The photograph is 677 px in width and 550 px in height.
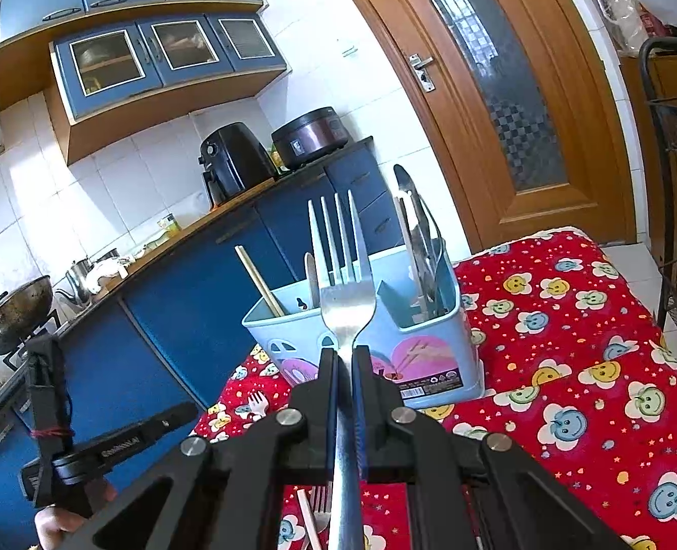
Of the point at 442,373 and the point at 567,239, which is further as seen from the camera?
the point at 567,239

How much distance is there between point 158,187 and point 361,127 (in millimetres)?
967

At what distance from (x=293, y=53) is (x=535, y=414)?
67.00 inches

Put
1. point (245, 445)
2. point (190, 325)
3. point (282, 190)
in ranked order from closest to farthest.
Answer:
point (245, 445)
point (190, 325)
point (282, 190)

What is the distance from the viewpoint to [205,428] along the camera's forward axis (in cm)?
37.7

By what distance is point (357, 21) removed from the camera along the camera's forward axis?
1059mm

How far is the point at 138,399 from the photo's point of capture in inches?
22.06

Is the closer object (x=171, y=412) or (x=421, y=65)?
(x=171, y=412)

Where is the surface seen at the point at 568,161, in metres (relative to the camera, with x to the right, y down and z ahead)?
(0.947, -0.472, 0.964)

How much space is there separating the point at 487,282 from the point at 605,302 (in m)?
0.17

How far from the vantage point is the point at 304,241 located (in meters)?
1.02

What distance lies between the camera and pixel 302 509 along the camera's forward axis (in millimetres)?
207

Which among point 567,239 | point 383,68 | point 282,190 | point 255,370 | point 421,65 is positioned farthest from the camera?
point 383,68

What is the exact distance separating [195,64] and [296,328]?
123.9cm

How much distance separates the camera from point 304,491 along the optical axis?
0.744ft

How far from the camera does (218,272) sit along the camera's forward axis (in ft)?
2.51

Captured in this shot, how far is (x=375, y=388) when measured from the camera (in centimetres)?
9.1

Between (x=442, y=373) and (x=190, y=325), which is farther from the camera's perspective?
(x=190, y=325)

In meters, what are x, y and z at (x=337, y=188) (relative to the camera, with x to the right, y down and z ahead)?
(-0.002, -0.335, 1.181)

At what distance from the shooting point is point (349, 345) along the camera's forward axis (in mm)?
126

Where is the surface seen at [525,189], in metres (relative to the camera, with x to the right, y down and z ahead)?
(0.817, -0.374, 1.148)

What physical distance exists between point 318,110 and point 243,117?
54.5cm

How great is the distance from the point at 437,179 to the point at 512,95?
0.54m
